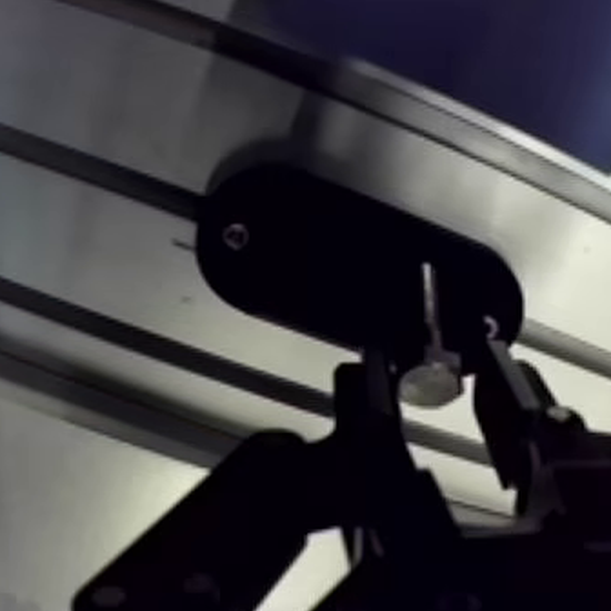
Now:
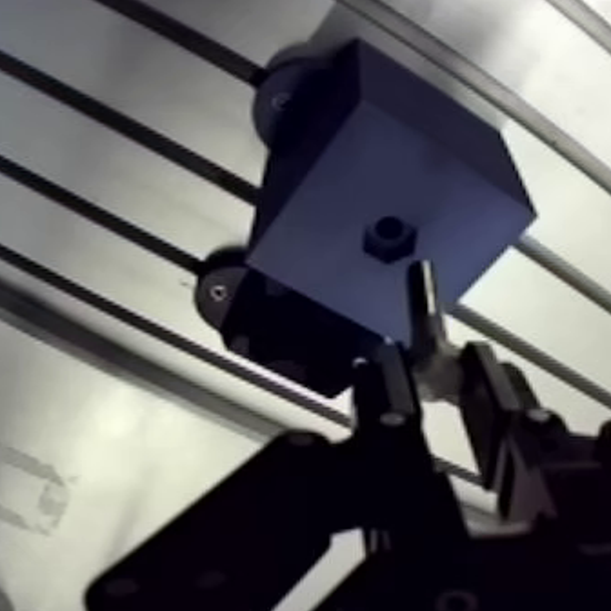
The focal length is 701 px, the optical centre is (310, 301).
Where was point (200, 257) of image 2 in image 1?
[199, 188]
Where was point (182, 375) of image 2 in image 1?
[214, 417]
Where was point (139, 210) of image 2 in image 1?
[93, 123]
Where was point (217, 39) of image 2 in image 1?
out of view
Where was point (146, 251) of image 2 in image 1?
[113, 197]
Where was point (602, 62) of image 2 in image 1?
out of view
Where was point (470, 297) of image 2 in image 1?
out of view
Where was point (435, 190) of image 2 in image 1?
out of view
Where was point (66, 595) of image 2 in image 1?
out of view
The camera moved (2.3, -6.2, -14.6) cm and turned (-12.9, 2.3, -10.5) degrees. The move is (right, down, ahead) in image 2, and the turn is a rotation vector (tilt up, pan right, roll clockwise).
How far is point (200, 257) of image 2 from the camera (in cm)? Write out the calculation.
In image 1: (199, 188)
Lens distortion: small
Corrected for the turn = (199, 188) rotated by (12.9, -2.3, 10.5) degrees = (201, -7)
Shift in y = -7 - 257 = -264 px
Pixels from centre = -7 - 301 = -308 px
Depth = (focal length * move down - pixels from centre * move ahead) / shift = (701 * (-6.2) - (-308) * (-14.6)) / (-264) = (-4346.2 - 4496.8) / (-264) = -8843 / (-264) = 33.5 cm
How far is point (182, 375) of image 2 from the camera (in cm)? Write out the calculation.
In image 1: (214, 417)
Lens distortion: small
Corrected for the turn = (214, 417) rotated by (12.9, -2.3, 10.5) degrees = (181, 237)
Shift in y = 237 - 375 = -138 px
Pixels from centre = 237 - 301 = -64 px
Depth = (focal length * move down - pixels from centre * move ahead) / shift = (701 * (-6.2) - (-64) * (-14.6)) / (-138) = (-4346.2 - 934.4) / (-138) = -5280.6 / (-138) = 38.3 cm
